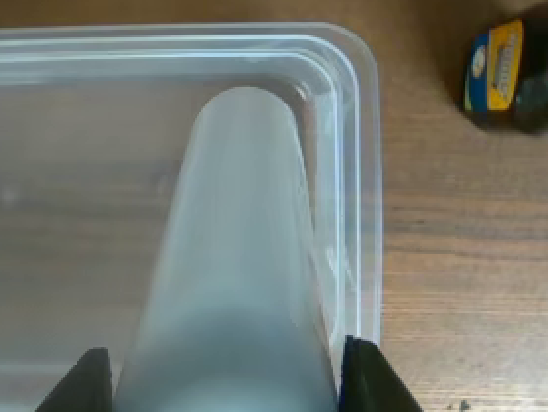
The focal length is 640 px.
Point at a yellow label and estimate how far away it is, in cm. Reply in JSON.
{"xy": [507, 34], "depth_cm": 25.1}
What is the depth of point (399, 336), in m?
0.31
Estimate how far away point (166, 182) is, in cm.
31.3
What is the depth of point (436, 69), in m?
0.30
